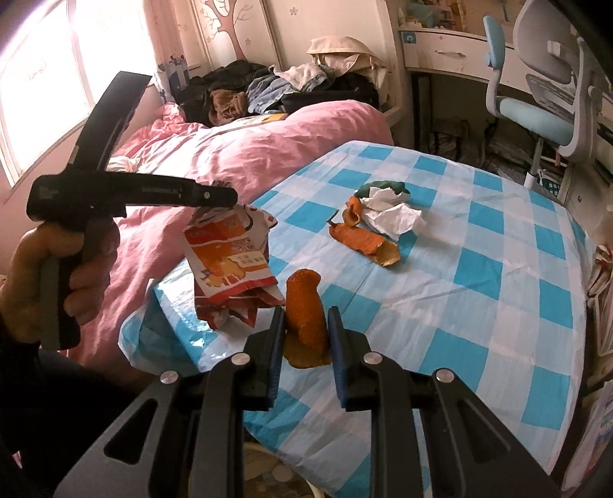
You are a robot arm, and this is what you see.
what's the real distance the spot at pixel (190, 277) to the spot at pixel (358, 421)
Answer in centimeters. Estimated: 24.8cm.
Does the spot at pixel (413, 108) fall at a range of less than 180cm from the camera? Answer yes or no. Yes.
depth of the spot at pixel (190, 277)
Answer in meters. The spot at pixel (190, 277) sits about 0.274m away.
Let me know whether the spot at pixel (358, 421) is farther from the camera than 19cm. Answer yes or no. No.
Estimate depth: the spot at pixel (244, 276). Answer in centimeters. It's 16.7cm away.
